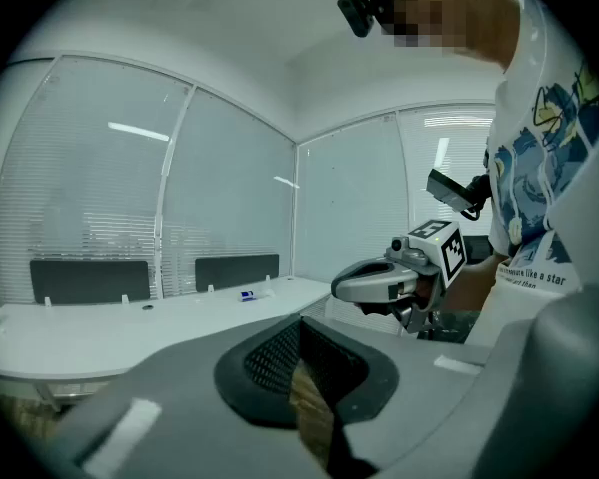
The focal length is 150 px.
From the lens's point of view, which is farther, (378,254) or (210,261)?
(378,254)

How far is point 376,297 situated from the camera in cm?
15.8

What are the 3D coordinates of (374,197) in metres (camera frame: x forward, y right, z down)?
(1.192, 0.639, -0.361)

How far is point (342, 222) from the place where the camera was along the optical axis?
137.0cm

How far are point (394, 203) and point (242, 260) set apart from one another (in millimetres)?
1328

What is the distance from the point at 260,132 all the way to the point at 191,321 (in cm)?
167.6

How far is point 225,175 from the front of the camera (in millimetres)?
1107

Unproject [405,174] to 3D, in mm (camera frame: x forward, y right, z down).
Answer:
(1027, 856, -532)

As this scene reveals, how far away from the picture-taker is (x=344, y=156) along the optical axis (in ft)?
4.477

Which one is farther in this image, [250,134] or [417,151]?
[250,134]

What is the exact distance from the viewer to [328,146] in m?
1.476

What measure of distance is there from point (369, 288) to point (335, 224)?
1.294m

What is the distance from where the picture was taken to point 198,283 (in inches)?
36.59

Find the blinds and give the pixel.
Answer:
(91, 230)

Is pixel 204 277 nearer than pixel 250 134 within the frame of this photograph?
Yes

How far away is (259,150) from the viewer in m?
1.346

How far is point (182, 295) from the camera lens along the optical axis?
861 millimetres

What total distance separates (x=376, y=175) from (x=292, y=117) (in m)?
1.368
